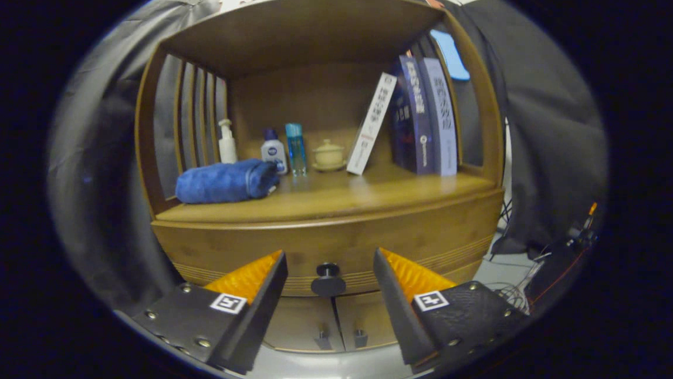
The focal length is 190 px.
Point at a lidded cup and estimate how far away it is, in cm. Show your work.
Location: (328, 154)
Opposite edges: (314, 155), (343, 155)
Apparent span = 343 - 314 = 29 px
Real span ≈ 6.8 cm
Distance from the camera = focal length * real span / apparent span = 190 * 6.8 / 29 = 44.6 cm
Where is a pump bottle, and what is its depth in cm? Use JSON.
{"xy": [226, 143], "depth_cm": 42.1}
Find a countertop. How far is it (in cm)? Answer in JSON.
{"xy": [357, 193], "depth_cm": 26.2}
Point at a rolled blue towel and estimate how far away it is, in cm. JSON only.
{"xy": [225, 181], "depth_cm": 25.5}
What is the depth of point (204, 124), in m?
0.37
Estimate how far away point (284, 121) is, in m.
0.52
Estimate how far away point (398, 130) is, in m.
0.41
